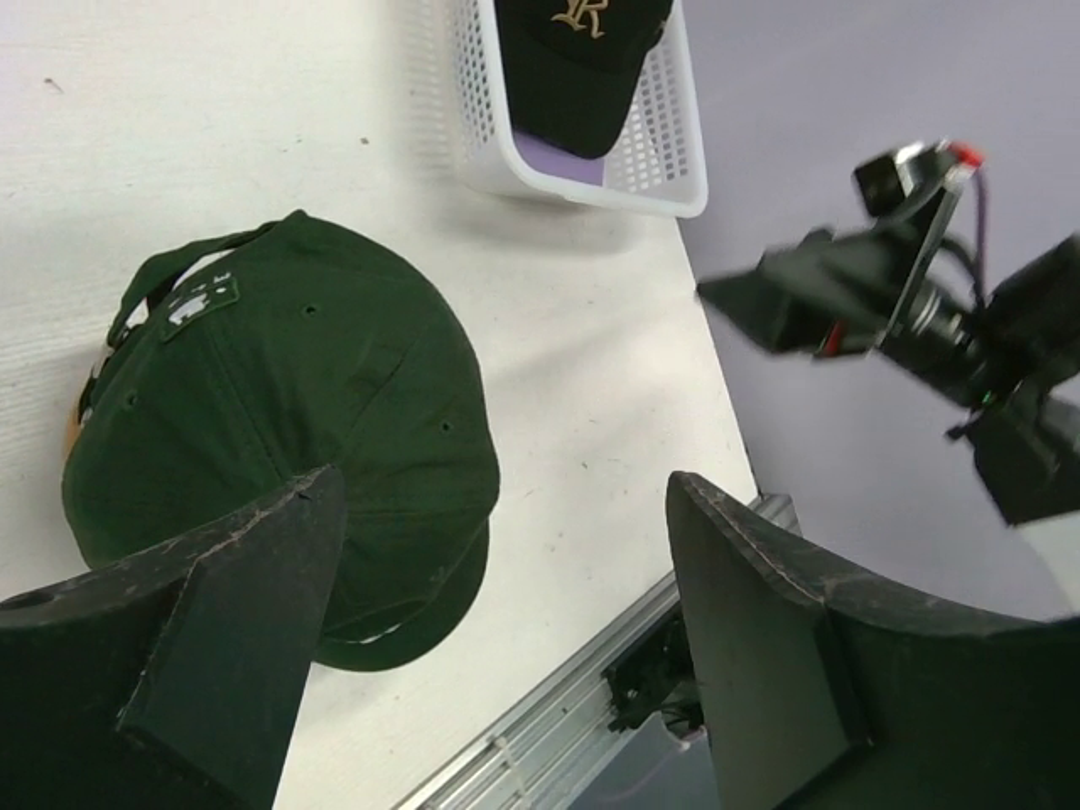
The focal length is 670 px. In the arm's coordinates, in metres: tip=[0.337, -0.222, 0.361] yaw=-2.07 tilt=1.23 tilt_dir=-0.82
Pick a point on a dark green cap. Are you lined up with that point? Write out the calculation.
Dark green cap: pixel (306, 353)
Going straight down, the gripper lands at: (147, 530)
Gap right in the picture ≈ -0.007 m (as if seen from straight overhead; perspective puts the point's pixel right of the landing spot)
Gap up in the picture ≈ 0.054 m
Picture right, in the arm's axes = (cos(yaw), sin(yaw)) = (cos(-2.07), sin(-2.07)) = (-0.479, -0.878)
Picture up, in the arm's axes = (-sin(yaw), cos(yaw)) = (0.878, -0.479)
Move = gap right × picture right + gap up × picture up = -0.007 × (-0.479, -0.878) + 0.054 × (0.878, -0.479) = (0.051, -0.020) m
Goal = tip + move = (0.337, -0.222) + (0.051, -0.020) = (0.388, -0.242) m
Length of the move = √(0.051² + (-0.020)²) = 0.055 m
Lined up (within 0.02 m)? 0.055 ≥ 0.02, so no
